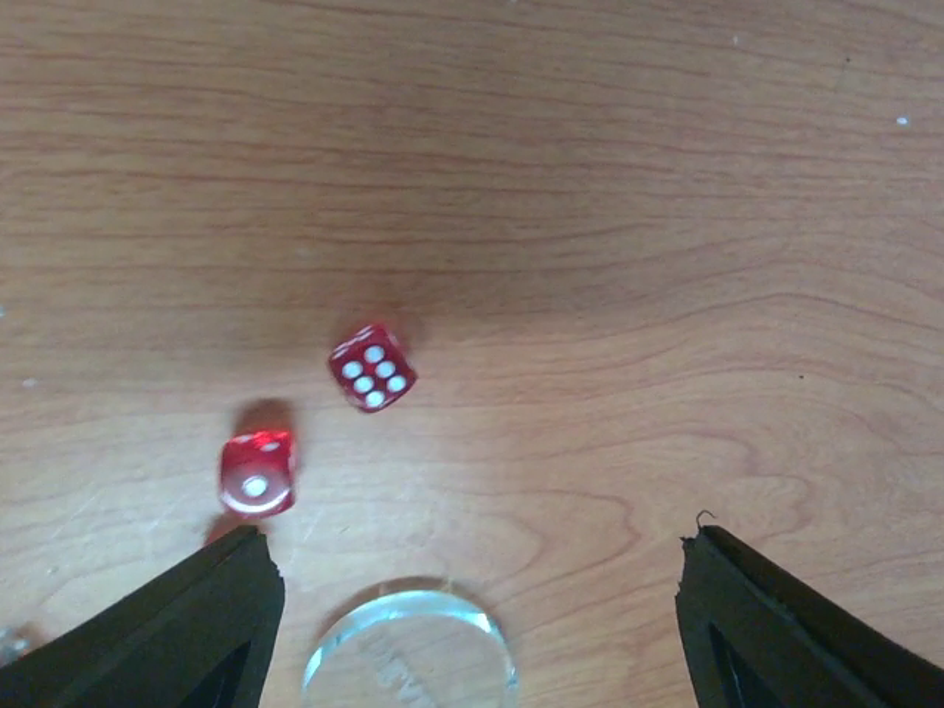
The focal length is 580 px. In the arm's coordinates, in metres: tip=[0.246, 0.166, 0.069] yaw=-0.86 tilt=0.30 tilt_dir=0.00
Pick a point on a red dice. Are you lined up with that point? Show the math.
Red dice: pixel (372, 369)
Going straight down, the gripper lands at: (436, 433)
Offset right in the picture ≈ -0.016 m
Offset up in the picture ≈ 0.023 m
Picture right, in the arm's axes = (cos(yaw), sin(yaw)) = (cos(-0.86), sin(-0.86)) = (0.652, -0.758)
Picture up, in the arm's axes = (-sin(yaw), cos(yaw)) = (0.758, 0.652)
Move = offset right × picture right + offset up × picture up = -0.016 × (0.652, -0.758) + 0.023 × (0.758, 0.652) = (0.007, 0.027) m
Goal = tip + move = (0.246, 0.166) + (0.007, 0.027) = (0.253, 0.193) m
Distance to move = √(0.007² + 0.027²) = 0.028 m
Lined up (within 0.02 m)? 0.028 ≥ 0.02, so no
